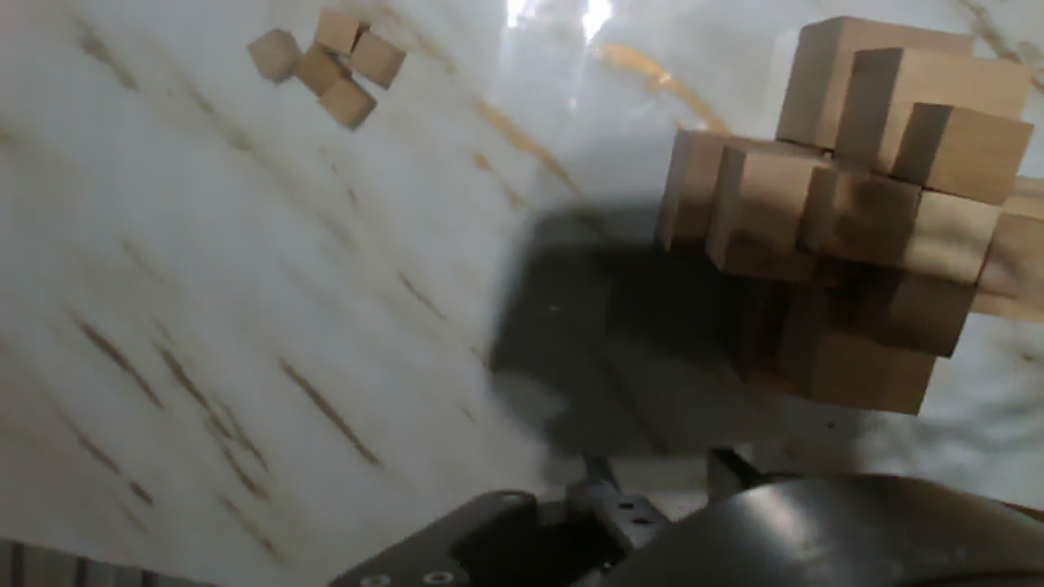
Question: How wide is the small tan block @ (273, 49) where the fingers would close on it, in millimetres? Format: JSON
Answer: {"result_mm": 24}

